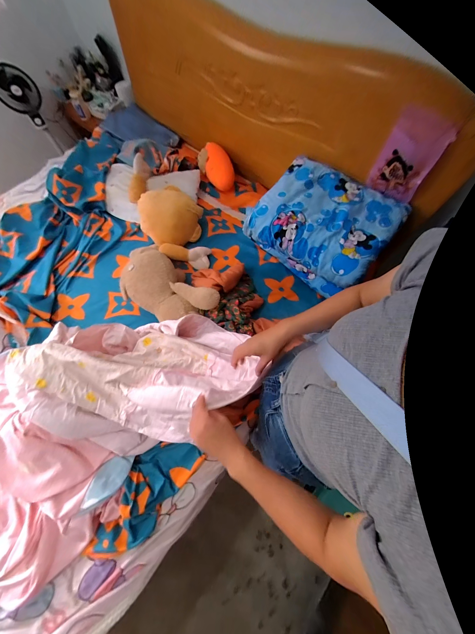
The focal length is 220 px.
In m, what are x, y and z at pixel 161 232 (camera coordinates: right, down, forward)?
(-0.361, -0.401, 1.059)

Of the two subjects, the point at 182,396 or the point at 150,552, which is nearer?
the point at 182,396

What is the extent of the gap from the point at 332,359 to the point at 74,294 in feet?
3.79

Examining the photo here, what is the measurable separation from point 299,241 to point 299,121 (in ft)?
1.97

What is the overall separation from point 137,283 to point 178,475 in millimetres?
717

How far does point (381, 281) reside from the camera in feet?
1.28

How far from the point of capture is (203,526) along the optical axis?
104.3 cm

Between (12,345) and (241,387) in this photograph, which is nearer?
(241,387)

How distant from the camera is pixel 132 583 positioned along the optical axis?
66.8 cm

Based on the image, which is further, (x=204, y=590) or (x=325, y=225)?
(x=204, y=590)

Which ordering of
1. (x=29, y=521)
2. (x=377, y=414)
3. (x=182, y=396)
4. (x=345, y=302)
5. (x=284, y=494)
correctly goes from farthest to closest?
(x=29, y=521) → (x=182, y=396) → (x=345, y=302) → (x=284, y=494) → (x=377, y=414)

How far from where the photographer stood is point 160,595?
41.27 inches

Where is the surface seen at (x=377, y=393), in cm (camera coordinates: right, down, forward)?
(14.7, 8.0, 23.4)

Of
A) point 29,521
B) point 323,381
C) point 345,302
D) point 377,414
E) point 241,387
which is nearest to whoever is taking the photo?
point 377,414

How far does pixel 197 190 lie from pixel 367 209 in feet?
2.83

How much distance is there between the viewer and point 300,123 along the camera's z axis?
1.01 meters

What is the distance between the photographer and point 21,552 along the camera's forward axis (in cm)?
63.4

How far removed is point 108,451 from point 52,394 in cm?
25.2

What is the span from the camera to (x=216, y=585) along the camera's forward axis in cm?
110.3

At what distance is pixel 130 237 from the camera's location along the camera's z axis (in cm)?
112.2

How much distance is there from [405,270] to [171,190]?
1.12m

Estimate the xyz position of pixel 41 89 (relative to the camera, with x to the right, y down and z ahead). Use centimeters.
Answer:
(-142.1, -164.7, 162.5)

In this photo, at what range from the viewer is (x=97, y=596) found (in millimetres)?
640
